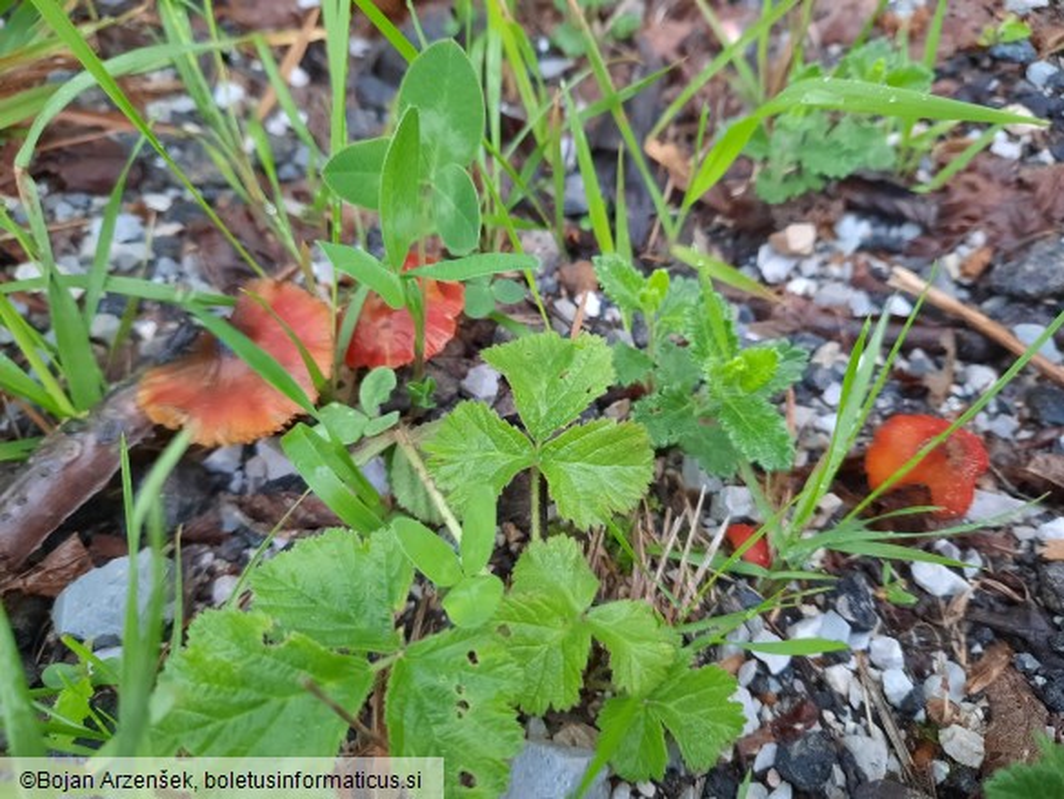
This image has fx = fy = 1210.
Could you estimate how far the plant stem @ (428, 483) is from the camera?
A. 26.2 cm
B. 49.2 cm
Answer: A
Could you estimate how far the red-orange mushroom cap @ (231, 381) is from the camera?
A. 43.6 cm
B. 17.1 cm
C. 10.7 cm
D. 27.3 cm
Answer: D
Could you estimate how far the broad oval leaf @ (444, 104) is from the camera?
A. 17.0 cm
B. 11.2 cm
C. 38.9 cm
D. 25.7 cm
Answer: D
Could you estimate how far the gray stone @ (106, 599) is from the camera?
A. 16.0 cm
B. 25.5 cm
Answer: B
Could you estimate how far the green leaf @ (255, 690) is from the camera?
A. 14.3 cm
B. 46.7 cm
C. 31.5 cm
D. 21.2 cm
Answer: D
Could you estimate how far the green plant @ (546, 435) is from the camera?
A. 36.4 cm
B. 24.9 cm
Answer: B
